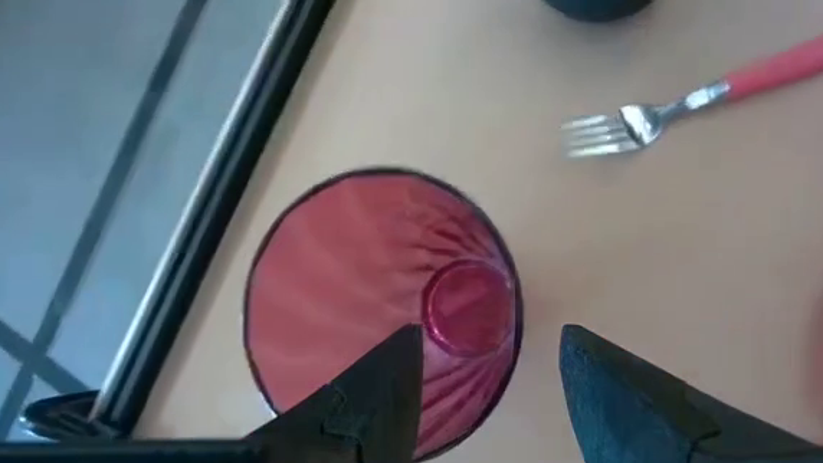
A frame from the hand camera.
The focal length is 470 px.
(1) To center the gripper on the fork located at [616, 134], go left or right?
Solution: right
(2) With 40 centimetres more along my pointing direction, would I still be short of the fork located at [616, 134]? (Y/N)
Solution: N
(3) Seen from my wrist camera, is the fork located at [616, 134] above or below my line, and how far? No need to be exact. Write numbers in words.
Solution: three centimetres up
